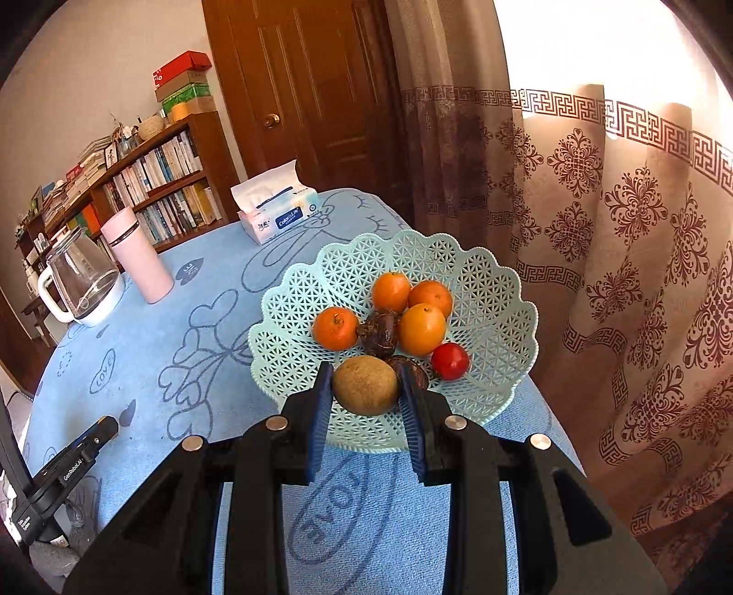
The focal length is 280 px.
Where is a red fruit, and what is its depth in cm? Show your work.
Location: (450, 361)
Opposite edges: (435, 374), (464, 348)
Size in pixels = √((464 - 435)² + (374 - 348)²) = 39 px
Real size ≈ 2.8 cm
Depth = focal length · real size / size in pixels = 280 · 2.8 / 39 = 20.1 cm
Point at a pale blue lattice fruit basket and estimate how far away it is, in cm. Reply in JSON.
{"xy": [500, 275], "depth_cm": 21.8}
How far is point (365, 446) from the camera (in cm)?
12.9
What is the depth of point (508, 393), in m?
0.138
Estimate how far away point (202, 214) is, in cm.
112.7
